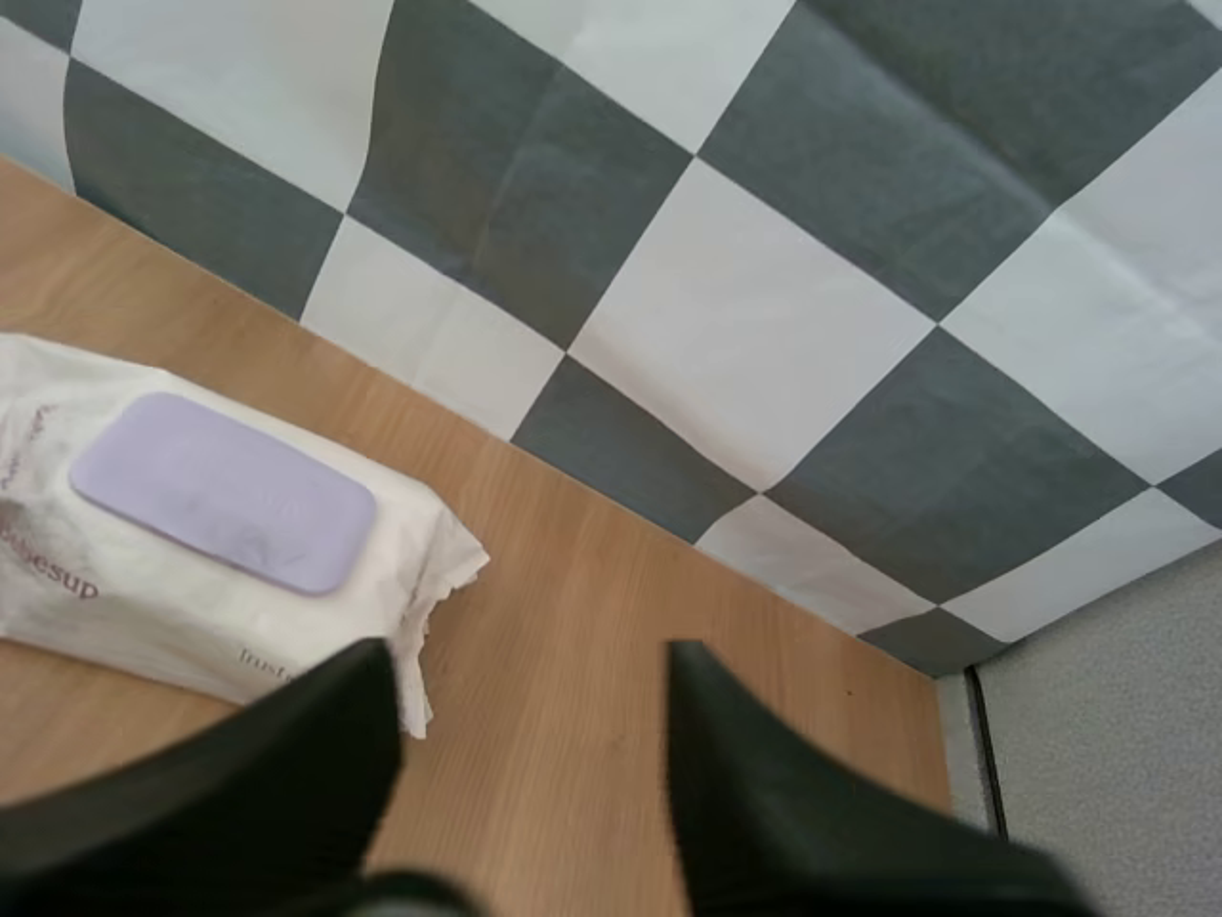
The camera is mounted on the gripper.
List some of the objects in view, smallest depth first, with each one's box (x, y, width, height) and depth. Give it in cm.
- white wet wipes pack: [0, 334, 489, 403], 27.7 cm
- gray fabric partition: [0, 0, 1222, 672], 39.0 cm

